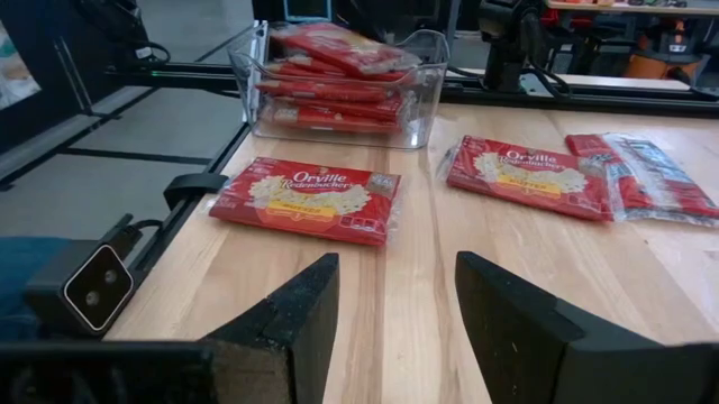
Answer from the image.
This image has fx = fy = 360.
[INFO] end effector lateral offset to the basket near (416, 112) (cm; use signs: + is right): 5
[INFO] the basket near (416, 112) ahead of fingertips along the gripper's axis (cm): 33
